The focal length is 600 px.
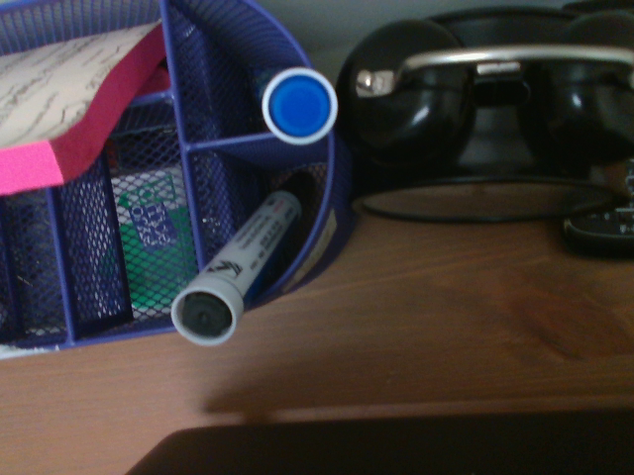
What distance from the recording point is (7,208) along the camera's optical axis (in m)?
0.24

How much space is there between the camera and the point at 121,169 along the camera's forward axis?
0.25m

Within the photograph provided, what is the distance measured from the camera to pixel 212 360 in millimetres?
286

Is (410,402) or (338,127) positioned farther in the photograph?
(410,402)

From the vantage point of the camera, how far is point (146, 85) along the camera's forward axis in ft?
0.62

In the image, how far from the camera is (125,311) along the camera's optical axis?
22.2cm

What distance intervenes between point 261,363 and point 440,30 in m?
0.18

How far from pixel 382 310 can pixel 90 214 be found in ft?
0.42

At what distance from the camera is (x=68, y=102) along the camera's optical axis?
0.495ft

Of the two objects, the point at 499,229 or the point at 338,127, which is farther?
the point at 499,229

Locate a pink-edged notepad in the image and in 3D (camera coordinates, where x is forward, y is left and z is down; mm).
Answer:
[69,99], at (153, 63, -33)

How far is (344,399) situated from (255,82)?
0.14 m

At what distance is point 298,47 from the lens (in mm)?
161

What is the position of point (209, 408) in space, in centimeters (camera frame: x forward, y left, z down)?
(28.8, 5.2, 8.4)

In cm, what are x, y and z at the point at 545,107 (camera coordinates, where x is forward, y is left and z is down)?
(15.7, -5.9, -3.2)

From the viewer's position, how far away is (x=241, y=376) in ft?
0.93

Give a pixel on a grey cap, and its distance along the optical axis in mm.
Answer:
[207,316], 152 mm

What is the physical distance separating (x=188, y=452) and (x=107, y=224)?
0.11 metres
